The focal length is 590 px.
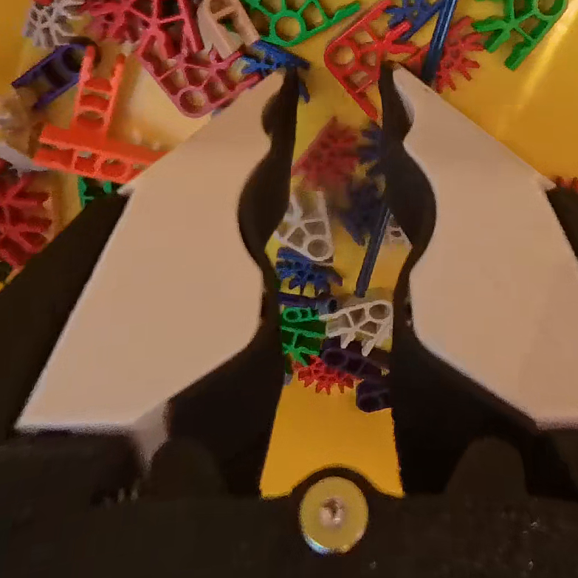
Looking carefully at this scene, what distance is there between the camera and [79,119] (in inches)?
6.23

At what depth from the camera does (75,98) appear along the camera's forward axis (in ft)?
0.495

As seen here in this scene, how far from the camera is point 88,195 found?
0.574ft

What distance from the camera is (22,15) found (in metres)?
0.144

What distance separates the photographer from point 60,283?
0.278 feet

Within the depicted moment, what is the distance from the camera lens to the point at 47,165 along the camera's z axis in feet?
0.525
